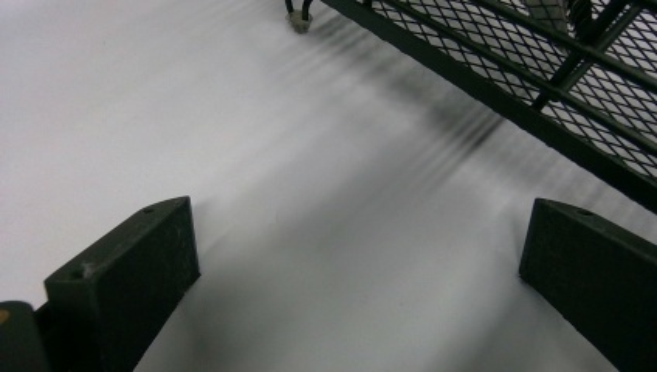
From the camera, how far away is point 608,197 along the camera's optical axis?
13.7cm

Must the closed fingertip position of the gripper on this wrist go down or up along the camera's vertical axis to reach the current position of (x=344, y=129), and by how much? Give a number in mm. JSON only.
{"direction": "up", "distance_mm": 33}

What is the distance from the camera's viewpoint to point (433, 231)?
0.441 ft

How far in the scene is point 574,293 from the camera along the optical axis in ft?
0.28

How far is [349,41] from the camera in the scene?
0.18m

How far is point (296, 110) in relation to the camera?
0.514 ft

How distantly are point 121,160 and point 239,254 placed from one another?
0.224 feet

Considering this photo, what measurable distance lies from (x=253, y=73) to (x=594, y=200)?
160 millimetres

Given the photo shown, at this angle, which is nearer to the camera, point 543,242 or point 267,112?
point 543,242

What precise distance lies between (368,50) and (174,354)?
158mm

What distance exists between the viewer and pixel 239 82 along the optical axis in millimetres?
163

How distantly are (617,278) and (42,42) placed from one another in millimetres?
250

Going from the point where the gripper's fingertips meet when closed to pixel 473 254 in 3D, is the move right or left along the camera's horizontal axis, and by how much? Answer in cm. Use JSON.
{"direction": "right", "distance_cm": 4.7}

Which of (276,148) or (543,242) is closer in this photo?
(543,242)

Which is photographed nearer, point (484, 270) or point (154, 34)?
point (484, 270)

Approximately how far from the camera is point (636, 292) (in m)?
0.07

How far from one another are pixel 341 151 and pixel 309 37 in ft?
0.24

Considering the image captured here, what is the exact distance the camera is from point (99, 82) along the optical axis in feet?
0.53

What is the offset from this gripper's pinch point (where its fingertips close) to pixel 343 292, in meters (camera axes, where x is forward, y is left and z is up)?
(0.008, 0.004, -0.031)

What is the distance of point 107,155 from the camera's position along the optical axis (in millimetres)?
144

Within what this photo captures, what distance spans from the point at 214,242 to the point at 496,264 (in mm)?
105

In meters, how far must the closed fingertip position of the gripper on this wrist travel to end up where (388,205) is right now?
0.03

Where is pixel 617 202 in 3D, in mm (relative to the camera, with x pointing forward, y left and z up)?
(134, -116, -6)

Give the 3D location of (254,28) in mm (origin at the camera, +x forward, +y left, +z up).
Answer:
(180, 40, 85)

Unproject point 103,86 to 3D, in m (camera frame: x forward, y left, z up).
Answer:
(0.161, 0.109, 0.048)
